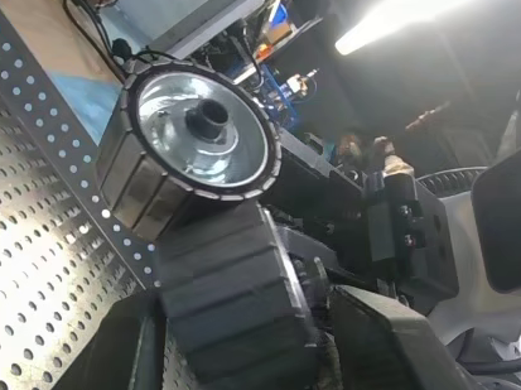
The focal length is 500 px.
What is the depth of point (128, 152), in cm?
9.6
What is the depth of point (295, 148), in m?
0.151
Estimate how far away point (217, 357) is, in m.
0.093
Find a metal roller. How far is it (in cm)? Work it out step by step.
Position in the image: (188, 145)
Opposite edges: (147, 66), (209, 212)
Span in pixels = √((209 − 147)² + (212 − 66)²) = 159 px
Physical span ≈ 3.5 cm
Depth = focal length × physical span ÷ span in pixels = 500 × 3.5 ÷ 159 = 11.0 cm
